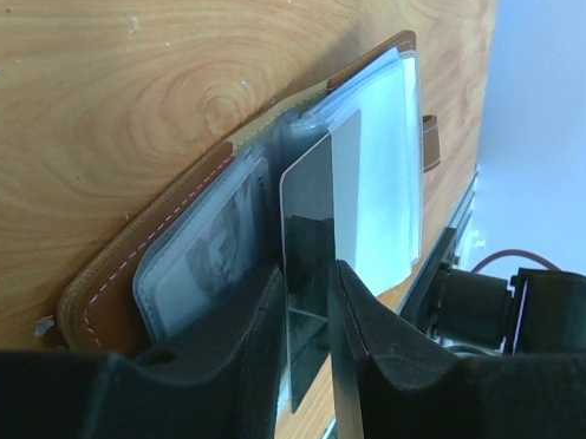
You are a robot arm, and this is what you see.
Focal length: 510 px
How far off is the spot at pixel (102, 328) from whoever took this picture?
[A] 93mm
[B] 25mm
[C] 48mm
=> A
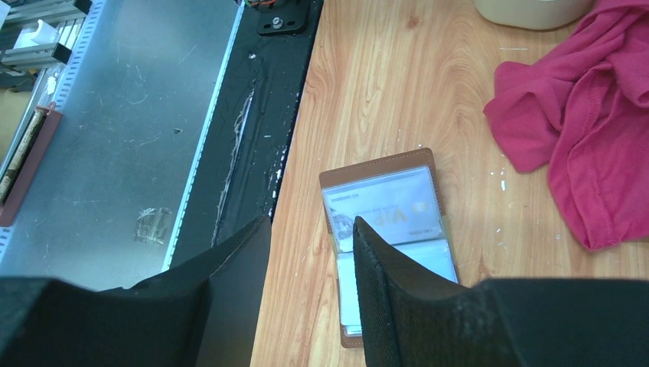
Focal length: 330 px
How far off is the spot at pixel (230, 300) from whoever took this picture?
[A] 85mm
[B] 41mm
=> A
